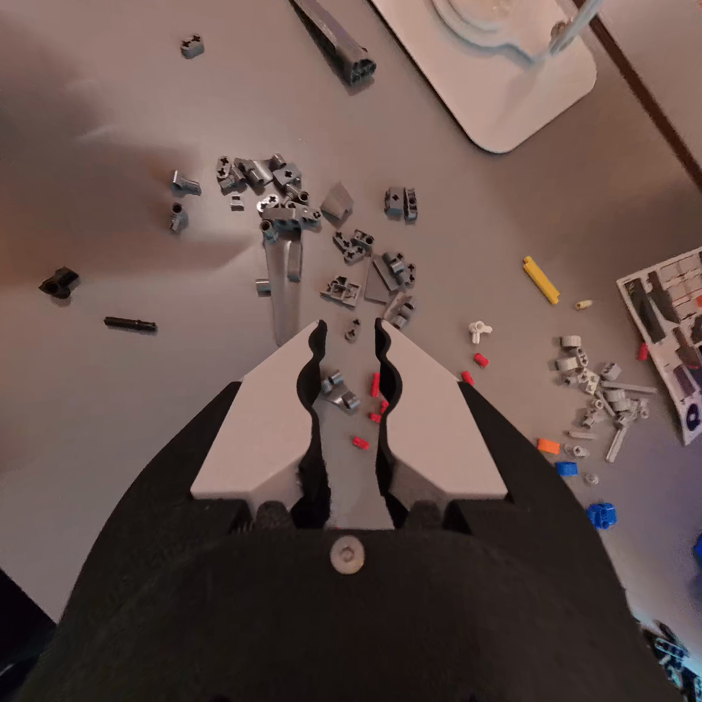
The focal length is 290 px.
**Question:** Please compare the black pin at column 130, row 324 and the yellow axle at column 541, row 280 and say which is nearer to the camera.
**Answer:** black pin

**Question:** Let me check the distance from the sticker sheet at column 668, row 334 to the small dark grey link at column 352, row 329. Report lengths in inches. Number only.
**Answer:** 11

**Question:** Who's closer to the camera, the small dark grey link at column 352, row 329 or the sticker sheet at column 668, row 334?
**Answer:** small dark grey link

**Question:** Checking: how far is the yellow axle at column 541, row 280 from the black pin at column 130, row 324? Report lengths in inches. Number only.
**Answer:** 11

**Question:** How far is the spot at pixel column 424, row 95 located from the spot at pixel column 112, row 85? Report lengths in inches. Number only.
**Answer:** 8

